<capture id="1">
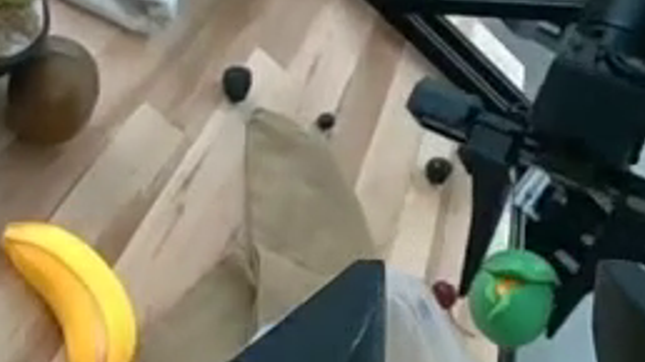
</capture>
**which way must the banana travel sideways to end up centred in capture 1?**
Right

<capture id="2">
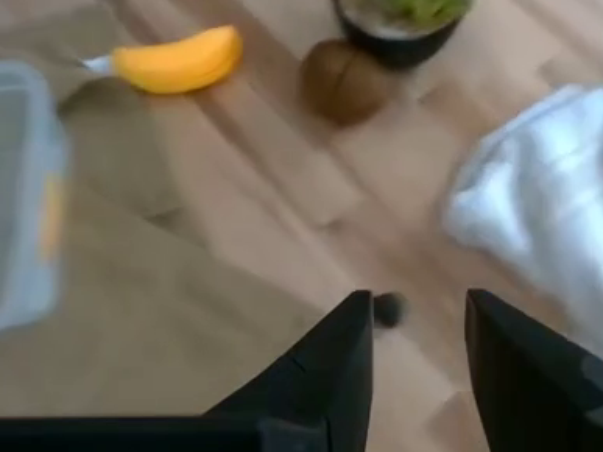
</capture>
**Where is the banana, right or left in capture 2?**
Left

